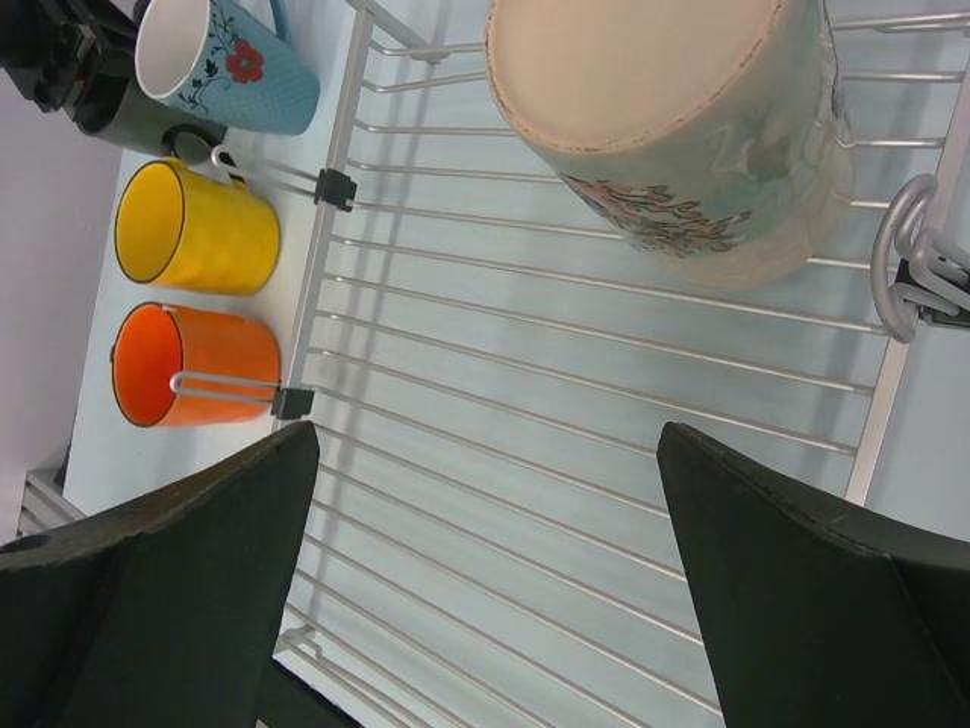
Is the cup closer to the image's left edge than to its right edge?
Yes.
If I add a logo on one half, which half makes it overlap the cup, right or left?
Left.
